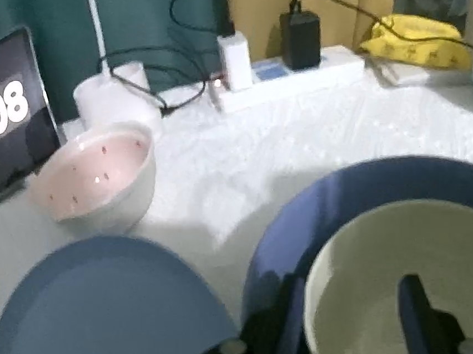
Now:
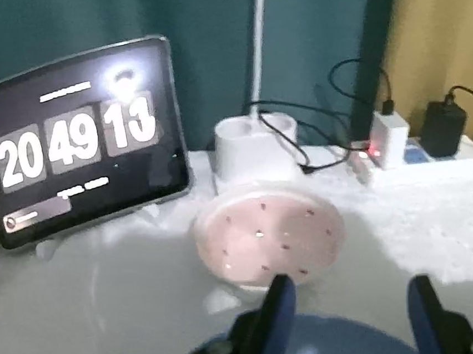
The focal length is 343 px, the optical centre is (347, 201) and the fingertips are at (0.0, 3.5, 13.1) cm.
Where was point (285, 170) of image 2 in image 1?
[140, 115]
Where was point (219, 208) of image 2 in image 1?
[63, 160]
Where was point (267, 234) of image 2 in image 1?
[112, 175]
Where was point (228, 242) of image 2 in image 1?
[77, 189]
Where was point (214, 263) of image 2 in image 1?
[59, 211]
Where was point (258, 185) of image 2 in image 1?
[95, 131]
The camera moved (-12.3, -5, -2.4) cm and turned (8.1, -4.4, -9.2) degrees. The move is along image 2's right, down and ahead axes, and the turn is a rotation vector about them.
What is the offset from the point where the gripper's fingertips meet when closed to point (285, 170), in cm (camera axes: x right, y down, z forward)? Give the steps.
Same point in image 1: (140, 115)
Lens distortion: too large to triangulate
Estimated depth ≈ 38.2 cm
Right of the camera = (x - centre x) · depth / focal length = (285 - 347) · 38.2 / 343 = -6.9 cm
Down from the camera = (y - centre y) · depth / focal length = (170 - 201) · 38.2 / 343 = -3.5 cm
Offset = (right, down, depth) - fingertips = (-6.9, -3.5, 38.2) - (0.0, 3.5, 13.1) = (-6.9, -7.0, 25.1) cm
Is that point where the fingertips would close? no
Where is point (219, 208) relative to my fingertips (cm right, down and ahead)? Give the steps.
Same point in image 1: (63, 160)
Lens distortion: too large to triangulate
Estimated depth ≈ 27.8 cm
Right of the camera ≈ -11.0 cm
Down from the camera ≈ 0.6 cm
Offset = (right, down, depth) - fingertips = (-11.0, 0.6, 27.8) - (0.0, 3.5, 13.1) = (-11.0, -2.9, 14.7) cm
Is that point where the fingertips would close? no
